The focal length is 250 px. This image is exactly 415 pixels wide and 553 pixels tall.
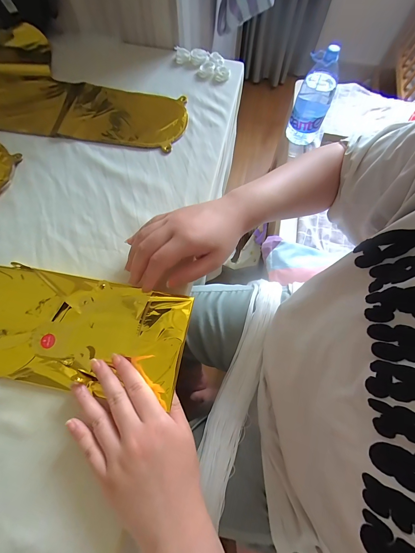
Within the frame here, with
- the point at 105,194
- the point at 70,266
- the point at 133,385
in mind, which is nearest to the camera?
the point at 133,385

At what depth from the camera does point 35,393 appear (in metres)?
0.260

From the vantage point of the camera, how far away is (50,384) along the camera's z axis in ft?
0.852

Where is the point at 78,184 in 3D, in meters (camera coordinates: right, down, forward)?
(-0.185, -0.133, 0.356)

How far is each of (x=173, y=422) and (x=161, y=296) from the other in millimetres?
130

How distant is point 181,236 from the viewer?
25.4 centimetres

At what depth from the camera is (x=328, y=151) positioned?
35.2 cm

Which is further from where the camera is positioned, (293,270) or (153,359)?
(293,270)

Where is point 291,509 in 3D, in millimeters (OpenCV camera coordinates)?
(124, 345, 366)

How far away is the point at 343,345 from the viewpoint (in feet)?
0.923

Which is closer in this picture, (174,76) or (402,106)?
(174,76)

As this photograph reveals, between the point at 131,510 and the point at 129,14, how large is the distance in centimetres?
70.8

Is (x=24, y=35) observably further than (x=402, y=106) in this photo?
No

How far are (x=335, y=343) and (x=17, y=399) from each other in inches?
13.98

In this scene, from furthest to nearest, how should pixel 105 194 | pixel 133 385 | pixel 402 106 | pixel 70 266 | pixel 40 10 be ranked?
1. pixel 402 106
2. pixel 40 10
3. pixel 105 194
4. pixel 70 266
5. pixel 133 385

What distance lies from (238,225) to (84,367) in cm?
23.2

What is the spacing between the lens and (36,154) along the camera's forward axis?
370mm

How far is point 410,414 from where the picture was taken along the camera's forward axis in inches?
7.67

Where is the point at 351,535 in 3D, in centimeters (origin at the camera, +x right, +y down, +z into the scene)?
(13.4, 24.1, 23.0)

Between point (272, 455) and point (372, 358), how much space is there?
258 millimetres

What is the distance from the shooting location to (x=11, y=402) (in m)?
0.256

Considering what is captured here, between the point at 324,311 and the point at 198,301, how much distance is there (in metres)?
0.252

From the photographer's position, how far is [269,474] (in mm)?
388
